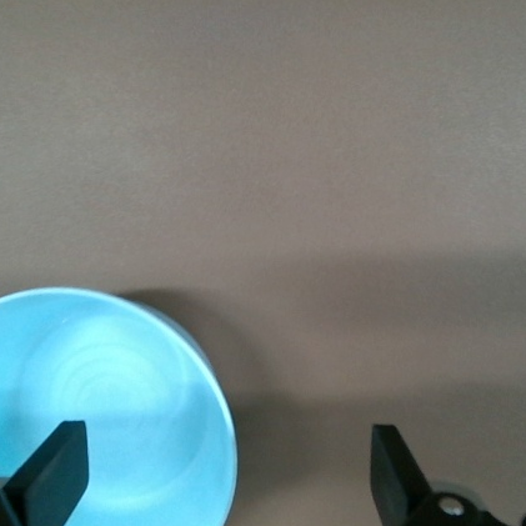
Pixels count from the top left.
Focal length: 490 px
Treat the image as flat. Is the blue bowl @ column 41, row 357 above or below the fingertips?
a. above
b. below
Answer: a. above
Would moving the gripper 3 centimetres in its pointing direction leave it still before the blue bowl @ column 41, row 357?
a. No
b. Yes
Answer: b. Yes
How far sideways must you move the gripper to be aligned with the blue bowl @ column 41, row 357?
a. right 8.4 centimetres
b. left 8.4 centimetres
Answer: b. left 8.4 centimetres
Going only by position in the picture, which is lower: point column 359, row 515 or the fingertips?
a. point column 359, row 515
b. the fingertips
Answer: a. point column 359, row 515
